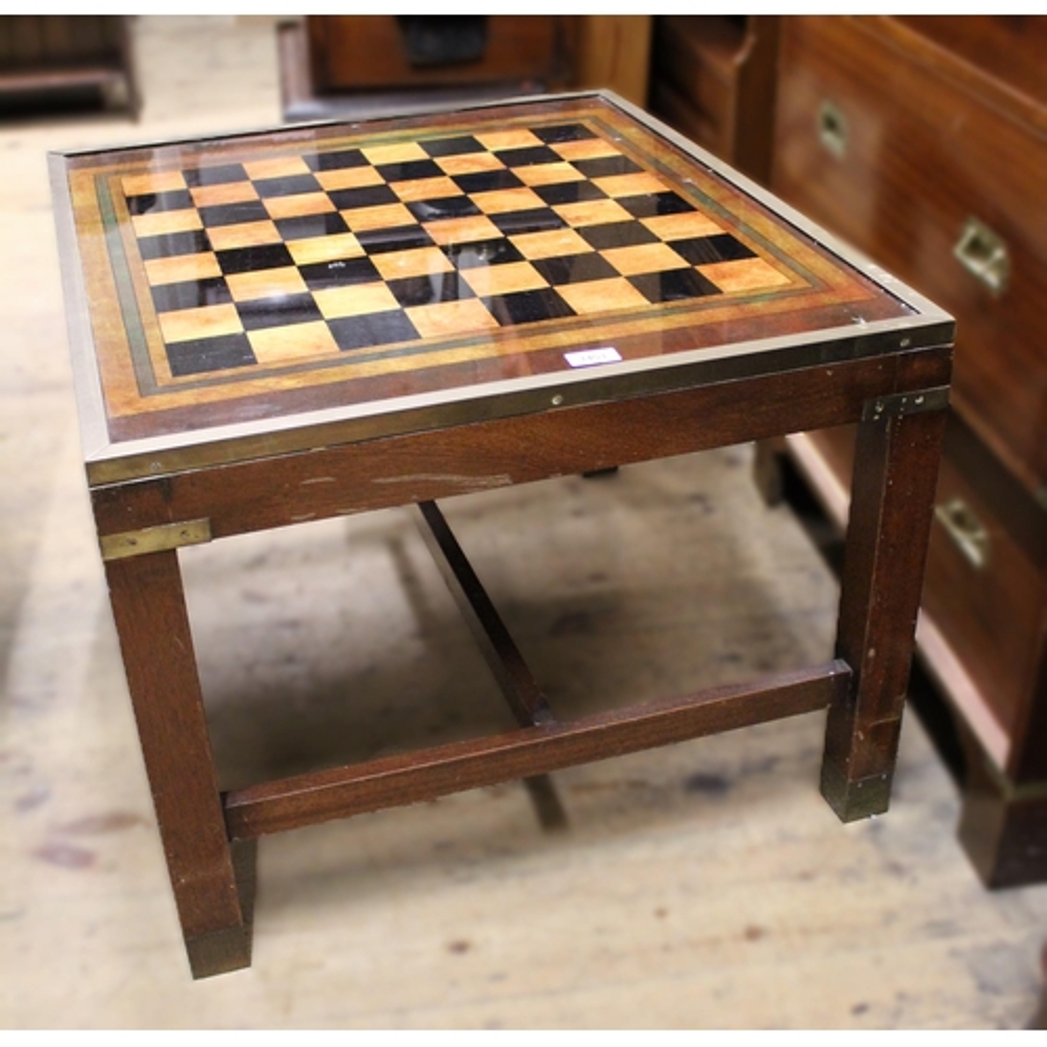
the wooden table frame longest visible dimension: 0.6 m
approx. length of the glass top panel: 0.6 m
